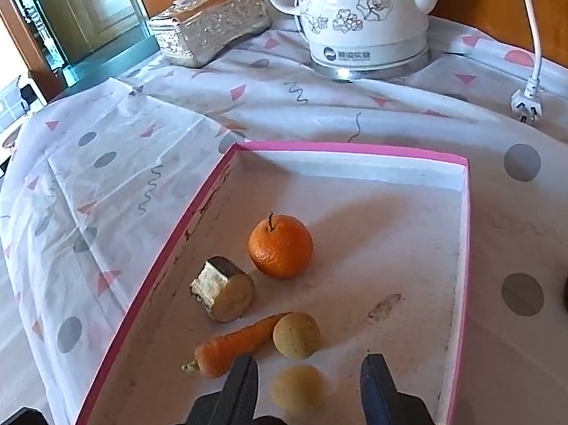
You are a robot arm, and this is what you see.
* **estimated width of the cut brown chunk near x=224, y=289 (cm):** 3.7
* **camera proximity the white kettle near x=365, y=6 vs the cut brown chunk near x=224, y=289:** cut brown chunk
* **the tissue box near x=211, y=23 vs the carrot near x=234, y=345 nearer:** carrot
